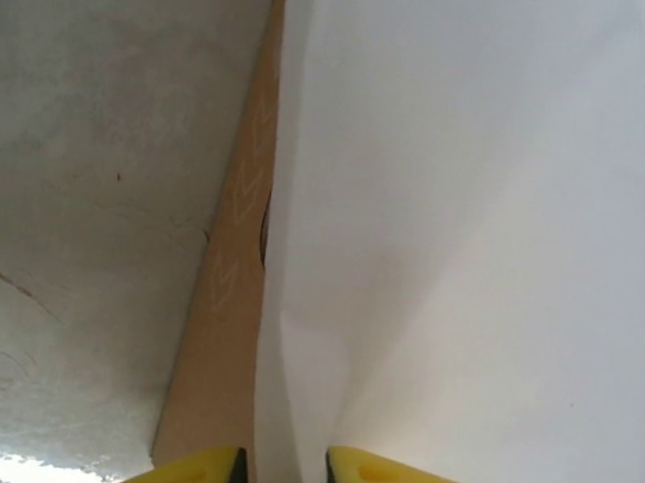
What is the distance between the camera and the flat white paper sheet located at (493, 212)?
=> 16.5 cm.
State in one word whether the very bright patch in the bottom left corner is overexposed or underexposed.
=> Overexposed
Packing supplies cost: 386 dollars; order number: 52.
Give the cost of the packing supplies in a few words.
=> 386 dollars
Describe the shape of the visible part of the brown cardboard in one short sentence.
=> It looks like a long, narrow wedge that tapers toward the top.
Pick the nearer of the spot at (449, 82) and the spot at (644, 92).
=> The spot at (449, 82) is closer to the camera.
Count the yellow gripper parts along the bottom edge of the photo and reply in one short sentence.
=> There are two yellow gripper parts.
